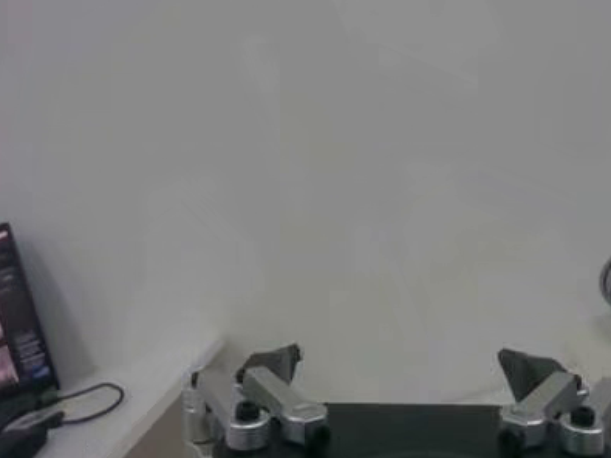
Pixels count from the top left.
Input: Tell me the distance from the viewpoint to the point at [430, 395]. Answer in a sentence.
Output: The scene depth at the point at [430, 395] is 71.6 cm.
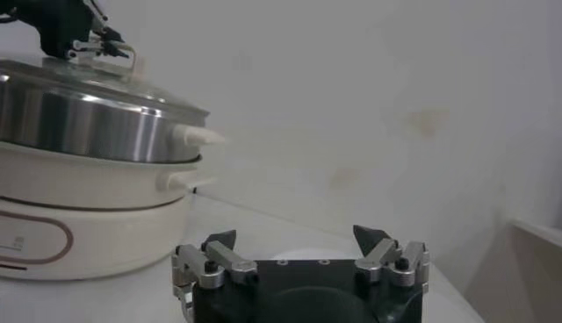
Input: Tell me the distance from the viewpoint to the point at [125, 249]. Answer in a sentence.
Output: The scene depth at the point at [125, 249] is 34.7 cm.
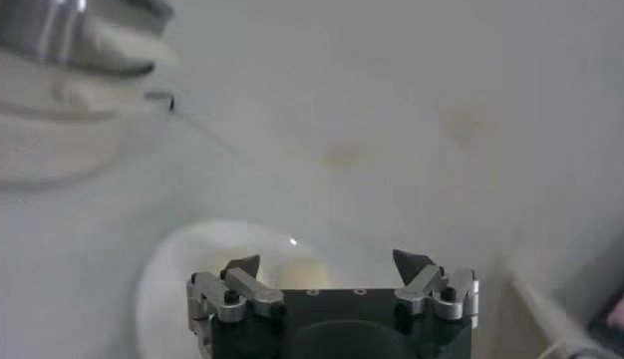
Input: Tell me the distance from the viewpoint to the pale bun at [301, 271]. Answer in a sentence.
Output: The scene depth at the pale bun at [301, 271] is 48.5 cm.
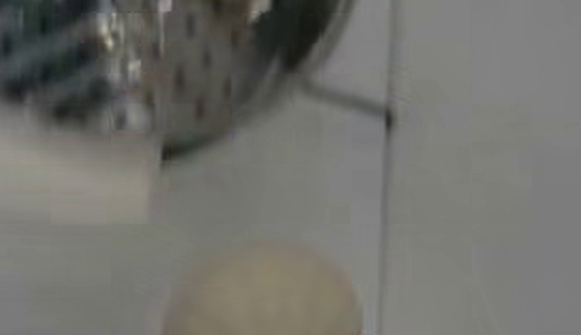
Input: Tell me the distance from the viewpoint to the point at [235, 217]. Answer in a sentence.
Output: The scene depth at the point at [235, 217] is 54.9 cm.
